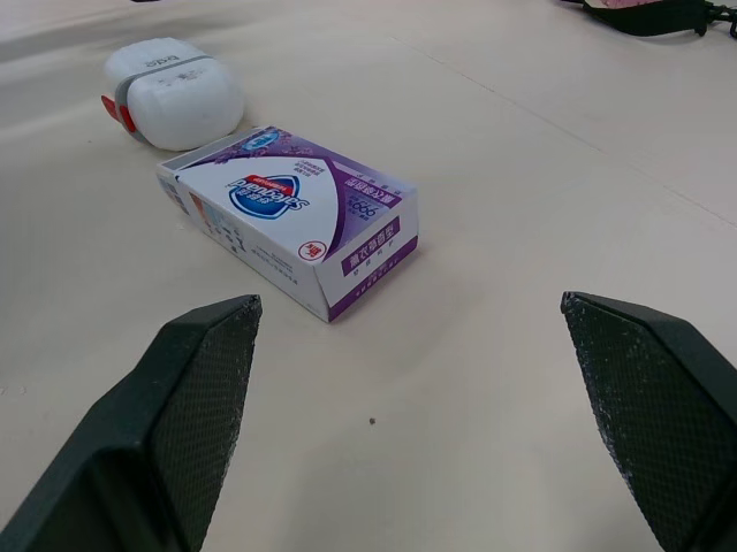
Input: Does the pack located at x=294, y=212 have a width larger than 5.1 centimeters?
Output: yes
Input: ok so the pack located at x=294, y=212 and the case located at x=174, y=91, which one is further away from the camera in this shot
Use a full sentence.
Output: Depth comparison of the pack located at x=294, y=212 and the case located at x=174, y=91: the farther is the case.
